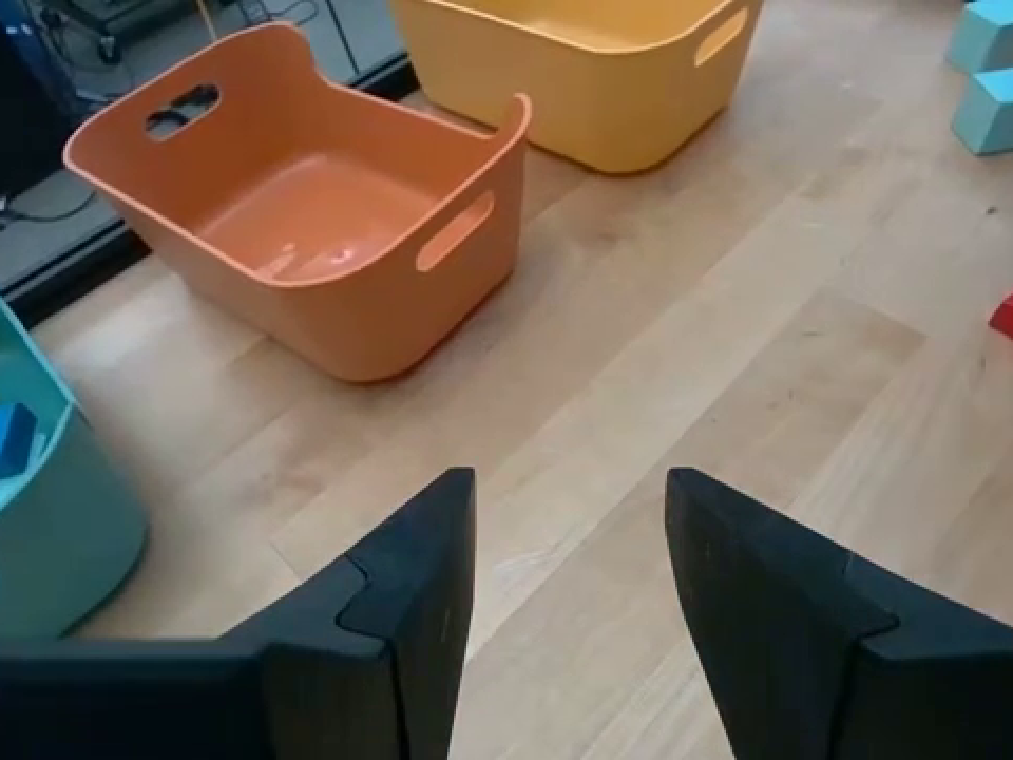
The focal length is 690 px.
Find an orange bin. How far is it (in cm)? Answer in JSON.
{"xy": [323, 203], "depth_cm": 39.3}
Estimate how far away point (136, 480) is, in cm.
29.5
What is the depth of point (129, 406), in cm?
32.2
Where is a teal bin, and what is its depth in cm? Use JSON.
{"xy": [15, 566], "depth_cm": 21.3}
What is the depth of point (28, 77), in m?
1.935
